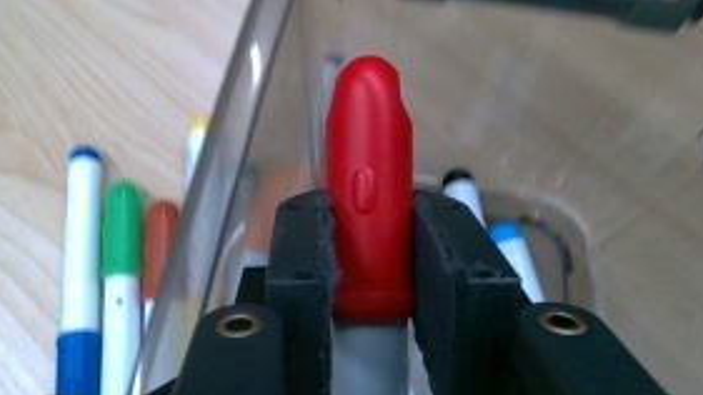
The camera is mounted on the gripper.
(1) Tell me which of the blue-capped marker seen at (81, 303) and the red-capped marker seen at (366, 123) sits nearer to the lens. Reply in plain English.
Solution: In this photo, of the blue-capped marker seen at (81, 303) and the red-capped marker seen at (366, 123), the one closer to the camera is the red-capped marker.
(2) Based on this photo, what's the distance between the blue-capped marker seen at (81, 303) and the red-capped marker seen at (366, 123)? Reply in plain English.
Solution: In the real scene, the blue-capped marker seen at (81, 303) and the red-capped marker seen at (366, 123) are separated by 16.6 cm, point to point.
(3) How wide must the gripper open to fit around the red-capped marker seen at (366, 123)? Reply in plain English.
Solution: Side to side, the width of the red-capped marker seen at (366, 123) is about 1.6 cm.
